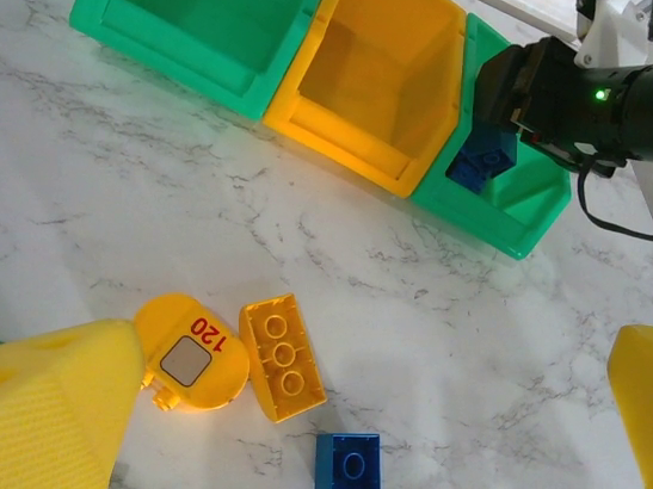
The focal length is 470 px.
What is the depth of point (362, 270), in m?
0.337
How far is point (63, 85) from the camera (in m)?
0.277
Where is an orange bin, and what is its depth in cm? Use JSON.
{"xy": [349, 162], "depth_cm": 33.3}
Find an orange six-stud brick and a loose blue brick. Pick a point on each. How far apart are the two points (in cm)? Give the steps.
Orange six-stud brick: at (283, 357), depth ≈ 26.4 cm
Loose blue brick: at (349, 464), depth ≈ 25.7 cm
Gap in the image plane ≈ 6.9 cm
Depth gap = 26.4 - 25.7 = 0.7 cm
Total distance = √(gap in the image plane² + depth gap²) = √(6.9² + 0.7²) = 6.9 cm
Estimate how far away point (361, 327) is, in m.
0.317
